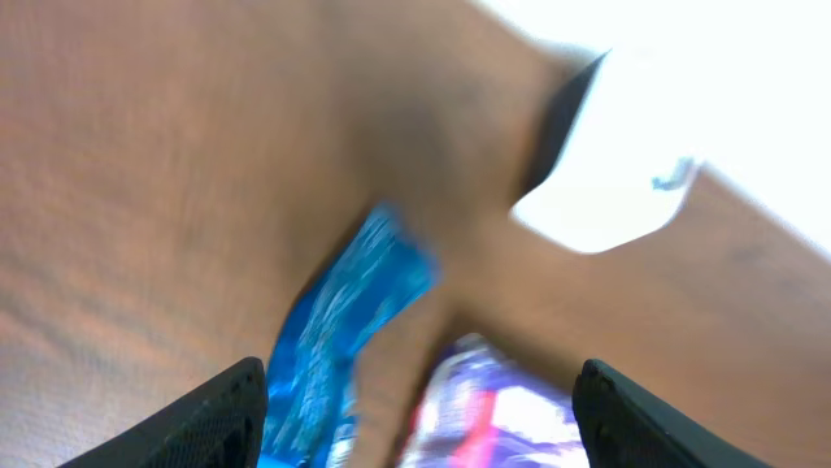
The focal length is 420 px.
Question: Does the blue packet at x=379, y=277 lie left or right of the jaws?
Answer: Left.

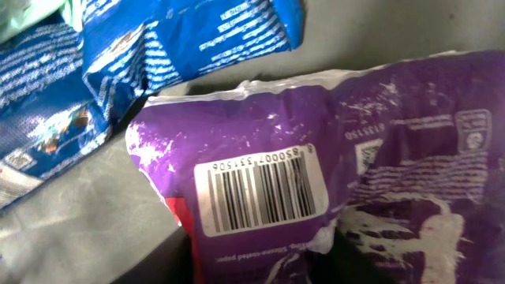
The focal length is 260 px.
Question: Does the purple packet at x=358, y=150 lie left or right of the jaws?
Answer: Right.

